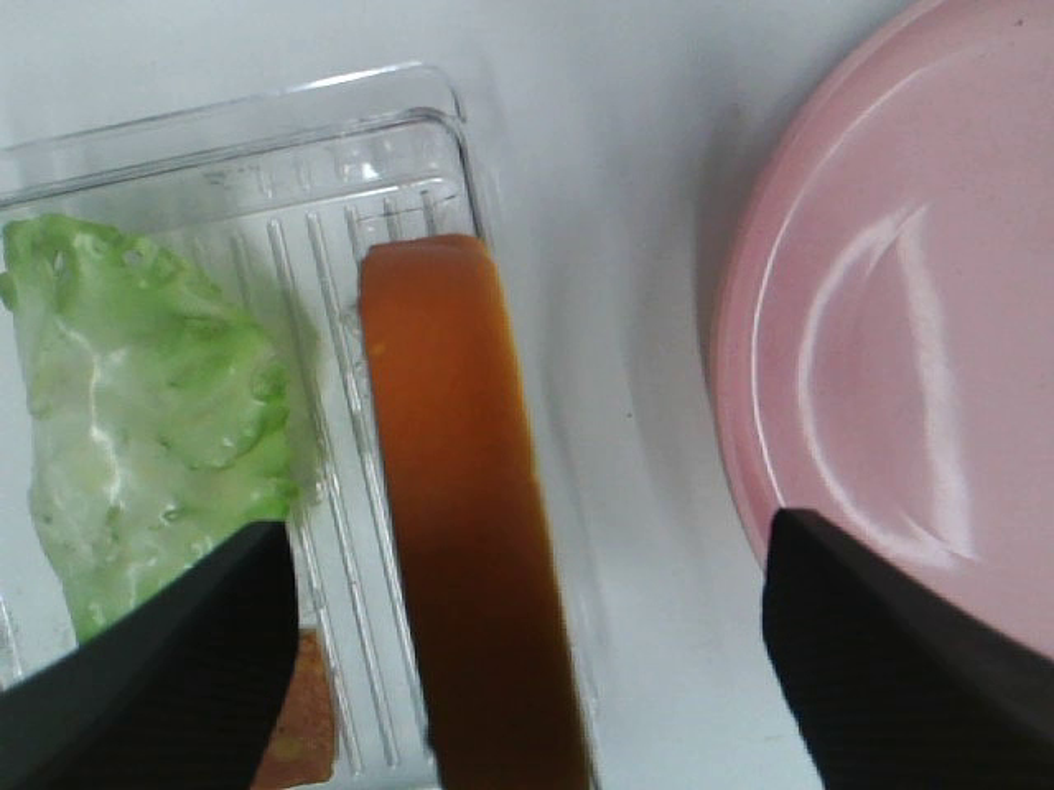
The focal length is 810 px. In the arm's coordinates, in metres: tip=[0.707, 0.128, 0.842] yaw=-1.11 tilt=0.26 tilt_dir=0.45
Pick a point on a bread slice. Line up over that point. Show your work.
Bread slice: pixel (470, 543)
Where the gripper would land: (523, 572)
Offset right in the image ≈ -0.007 m
Offset up in the image ≈ 0.013 m
Image right, in the arm's axes = (cos(yaw), sin(yaw)) = (cos(-1.11), sin(-1.11)) = (0.445, -0.896)
Image up, in the arm's axes = (-sin(yaw), cos(yaw)) = (0.896, 0.445)
Move = offset right × image right + offset up × image up = -0.007 × (0.445, -0.896) + 0.013 × (0.896, 0.445) = (0.009, 0.012) m
New position = tip + move = (0.707, 0.128) + (0.009, 0.012) = (0.716, 0.140) m
Length of the move = √(0.009² + 0.012²) = 0.015 m
Lined up to begin with (within 0.02 m)? 0.015 < 0.02, so yes
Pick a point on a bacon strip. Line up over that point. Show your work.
Bacon strip: pixel (305, 734)
Where the gripper would land: (523, 572)
Offset right in the image ≈ -0.057 m
Offset up in the image ≈ -0.086 m
Image right, in the arm's axes = (cos(yaw), sin(yaw)) = (cos(-1.11), sin(-1.11)) = (0.445, -0.896)
Image up, in the arm's axes = (-sin(yaw), cos(yaw)) = (0.896, 0.445)
Move = offset right × image right + offset up × image up = -0.057 × (0.445, -0.896) + (-0.086) × (0.896, 0.445) = (-0.102, 0.013) m
New position = tip + move = (0.707, 0.128) + (-0.102, 0.013) = (0.605, 0.141) m
Length of the move = √((-0.102)² + 0.013²) = 0.103 m
Lined up to begin with (within 0.02 m)? 0.103 ≥ 0.02, so no
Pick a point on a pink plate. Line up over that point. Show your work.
Pink plate: pixel (888, 362)
Where the gripper would land: (523, 572)
Offset right in the image ≈ 0.102 m
Offset up in the image ≈ 0.022 m
Image right, in the arm's axes = (cos(yaw), sin(yaw)) = (cos(-1.11), sin(-1.11)) = (0.445, -0.896)
Image up, in the arm's axes = (-sin(yaw), cos(yaw)) = (0.896, 0.445)
Move = offset right × image right + offset up × image up = 0.102 × (0.445, -0.896) + 0.022 × (0.896, 0.445) = (0.065, -0.082) m
New position = tip + move = (0.707, 0.128) + (0.065, -0.082) = (0.772, 0.046) m
Length of the move = √(0.065² + (-0.082)²) = 0.105 m
Lined up to begin with (within 0.02 m)? 0.105 ≥ 0.02, so no
